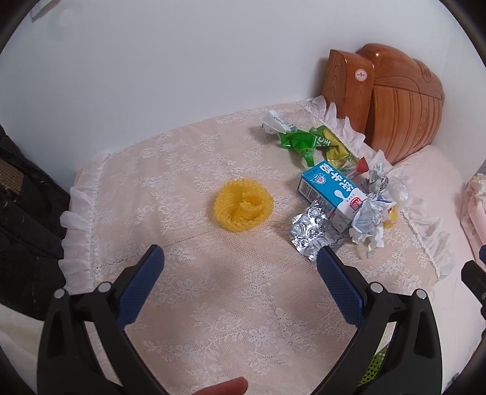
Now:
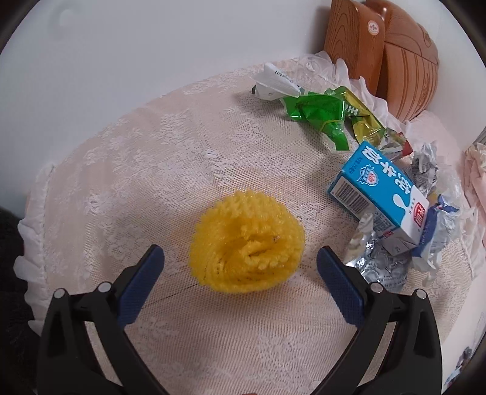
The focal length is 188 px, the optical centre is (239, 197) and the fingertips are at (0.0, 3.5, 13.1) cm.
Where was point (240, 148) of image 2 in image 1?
[249, 161]
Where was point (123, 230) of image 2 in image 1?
[171, 198]
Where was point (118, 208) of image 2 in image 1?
[169, 186]
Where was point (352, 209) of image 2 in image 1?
[310, 199]
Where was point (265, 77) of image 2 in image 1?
[268, 119]
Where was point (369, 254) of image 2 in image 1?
[320, 227]
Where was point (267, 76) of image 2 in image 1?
[269, 119]
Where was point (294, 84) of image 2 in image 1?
[285, 125]
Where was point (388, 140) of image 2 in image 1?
[350, 162]
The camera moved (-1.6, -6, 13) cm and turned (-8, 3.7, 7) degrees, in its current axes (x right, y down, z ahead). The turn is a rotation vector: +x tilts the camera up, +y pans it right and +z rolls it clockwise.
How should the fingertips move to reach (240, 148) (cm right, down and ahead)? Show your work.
In image 1: (249, 161)
Lens distortion: small
Without the rotation = (249, 161) rotated by (8, -3.7, -7) degrees = (231, 133)
Shift in y = 133 - 148 = -15 px
Pixels from centre = 133 - 197 = -64 px
Depth = (focal length * move down - pixels from centre * move ahead) / shift = (188 * (-6) - (-64) * 13) / (-15) = (-1128 - (-832)) / (-15) = -296 / (-15) = 19.7 cm
Right of the camera ≈ 0.1 cm
Down from the camera ≈ -5.3 cm
Offset = (right, down, depth) - fingertips = (0.1, -5.3, 19.7) - (0.0, 3.5, 13.1) = (0.1, -8.8, 6.6) cm
Would closing now pinch that exact spot? no
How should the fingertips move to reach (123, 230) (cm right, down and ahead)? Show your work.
In image 1: (171, 198)
Lens distortion: too large to triangulate
Estimated depth ≈ 16.9 cm
Right of the camera ≈ -12.3 cm
Down from the camera ≈ 3.4 cm
Offset = (right, down, depth) - fingertips = (-12.3, 3.4, 16.9) - (0.0, 3.5, 13.1) = (-12.3, -0.1, 3.8) cm
Would closing now pinch that exact spot? no
